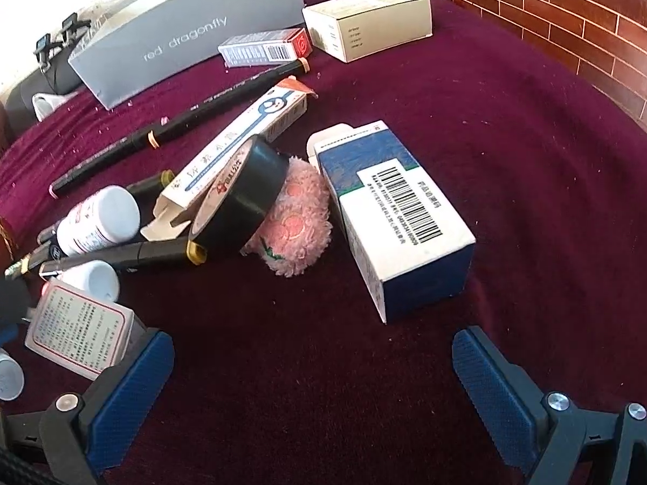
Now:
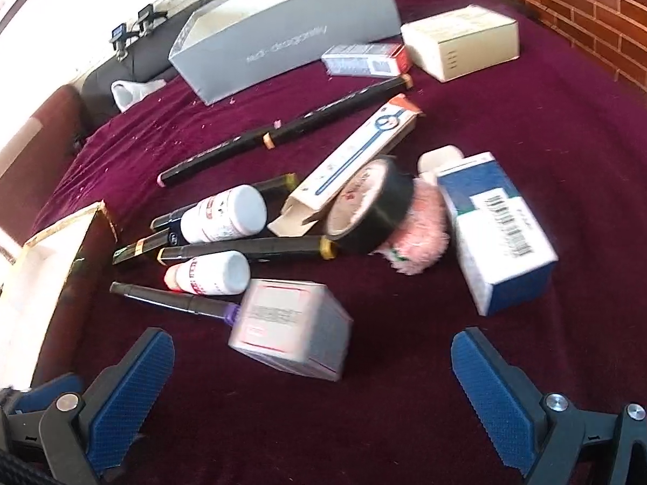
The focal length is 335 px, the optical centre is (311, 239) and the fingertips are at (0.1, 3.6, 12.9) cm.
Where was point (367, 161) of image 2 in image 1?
[241, 146]
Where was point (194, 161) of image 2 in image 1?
[83, 168]
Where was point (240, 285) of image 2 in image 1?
[107, 300]
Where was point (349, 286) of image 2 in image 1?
[221, 294]
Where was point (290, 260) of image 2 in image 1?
[159, 267]
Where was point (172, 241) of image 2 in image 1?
[54, 254]
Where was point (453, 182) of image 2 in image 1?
[335, 157]
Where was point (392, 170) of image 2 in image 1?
[257, 148]
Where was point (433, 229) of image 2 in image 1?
[310, 218]
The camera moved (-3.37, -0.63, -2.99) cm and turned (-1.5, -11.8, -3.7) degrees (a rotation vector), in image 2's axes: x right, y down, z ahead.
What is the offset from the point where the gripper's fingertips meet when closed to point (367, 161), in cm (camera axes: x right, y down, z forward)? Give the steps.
Match in image 1: (241, 146)
Lens distortion: too large to triangulate
Depth ≈ 21.8 cm
Right of the camera ≈ 3.8 cm
Down from the camera ≈ -5.2 cm
Offset = (right, down, depth) - fingertips = (3.8, -5.2, 21.8) - (0.1, 3.6, 12.9) = (3.7, -8.8, 8.9) cm
If I closed now, would that point be between the fingertips? no
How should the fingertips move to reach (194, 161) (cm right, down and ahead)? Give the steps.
Match in image 1: (83, 168)
Lens distortion: too large to triangulate
Depth ≈ 32.1 cm
Right of the camera ≈ -11.9 cm
Down from the camera ≈ -8.0 cm
Offset = (right, down, depth) - fingertips = (-11.9, -8.0, 32.1) - (0.1, 3.6, 12.9) = (-12.0, -11.6, 19.2) cm
If I closed now, would that point be between the fingertips? no
